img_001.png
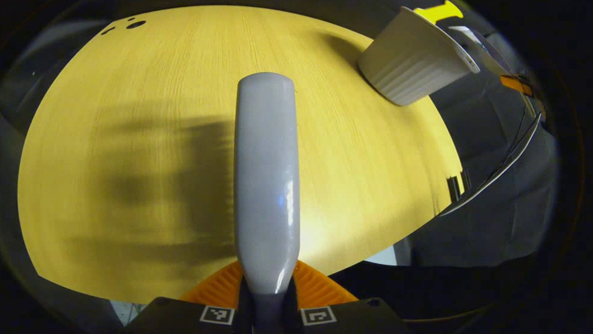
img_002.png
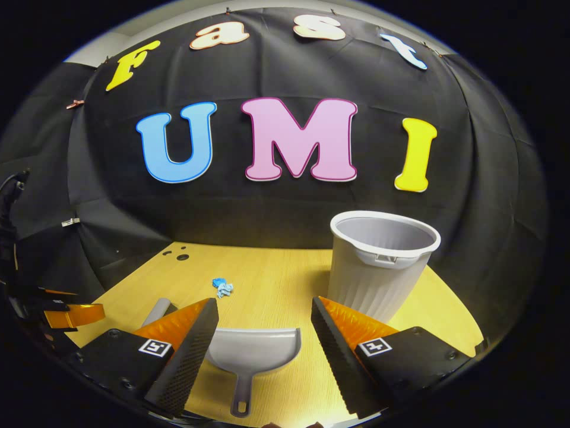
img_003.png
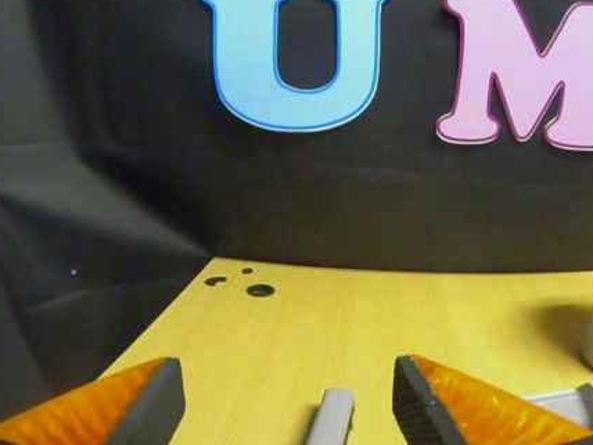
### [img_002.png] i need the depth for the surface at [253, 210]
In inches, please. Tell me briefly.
Approximately 25.8 in.

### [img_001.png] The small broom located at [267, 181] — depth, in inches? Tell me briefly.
Depth: 3.4 in.

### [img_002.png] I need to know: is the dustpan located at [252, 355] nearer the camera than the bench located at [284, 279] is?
Yes.

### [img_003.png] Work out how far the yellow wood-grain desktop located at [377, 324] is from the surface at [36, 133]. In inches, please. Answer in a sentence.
They're about 27.8 in apart.

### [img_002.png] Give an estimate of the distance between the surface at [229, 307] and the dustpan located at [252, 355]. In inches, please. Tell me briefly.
~7.1 in

